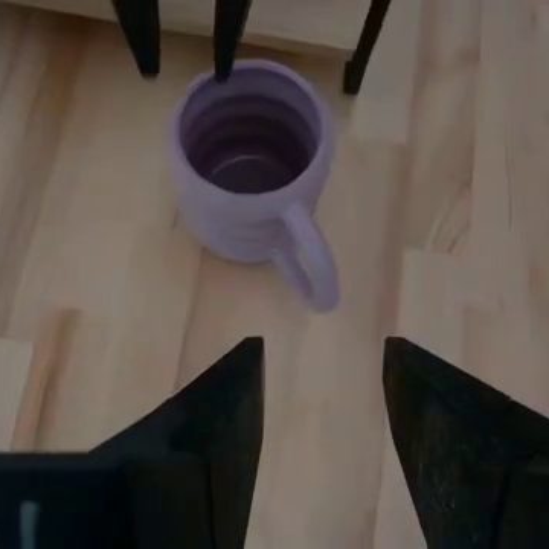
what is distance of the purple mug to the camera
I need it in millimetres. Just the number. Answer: 309
